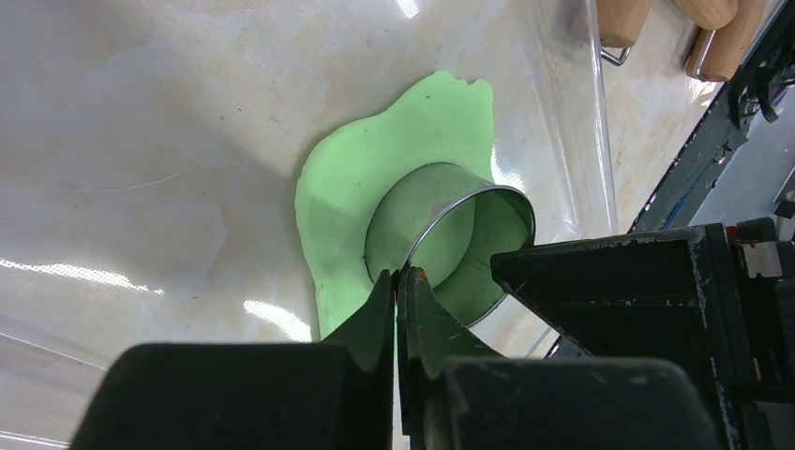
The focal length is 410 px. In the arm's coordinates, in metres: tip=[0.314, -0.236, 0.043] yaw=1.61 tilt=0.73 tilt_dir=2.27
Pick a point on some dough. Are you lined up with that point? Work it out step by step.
Dough: pixel (434, 128)
Spot straight below the gripper: (376, 256)
Error right in the image ≈ 0.033 m
Error up in the image ≈ 0.046 m
Image right, in the arm's axes = (cos(yaw), sin(yaw)) = (cos(1.61), sin(1.61)) = (-0.039, 0.999)
Image up, in the arm's axes = (-sin(yaw), cos(yaw)) = (-0.999, -0.039)
Move = error right × image right + error up × image up = 0.033 × (-0.039, 0.999) + 0.046 × (-0.999, -0.039) = (-0.047, 0.031) m
New position = tip + move = (0.314, -0.236) + (-0.047, 0.031) = (0.267, -0.205) m
Distance to move = √((-0.047)² + 0.031²) = 0.056 m
Lined up (within 0.02 m)? 0.056 ≥ 0.02, so no
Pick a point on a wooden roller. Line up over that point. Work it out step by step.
Wooden roller: pixel (732, 37)
Spot straight below the gripper: (376, 256)
Error right in the image ≈ 0.275 m
Error up in the image ≈ 0.080 m
Image right, in the arm's axes = (cos(yaw), sin(yaw)) = (cos(1.61), sin(1.61)) = (-0.039, 0.999)
Image up, in the arm's axes = (-sin(yaw), cos(yaw)) = (-0.999, -0.039)
Move = error right × image right + error up × image up = 0.275 × (-0.039, 0.999) + 0.080 × (-0.999, -0.039) = (-0.091, 0.272) m
New position = tip + move = (0.314, -0.236) + (-0.091, 0.272) = (0.223, 0.036) m
Distance to move = √((-0.091)² + 0.272²) = 0.287 m
Lined up to begin with (within 0.02 m)? 0.287 ≥ 0.02, so no
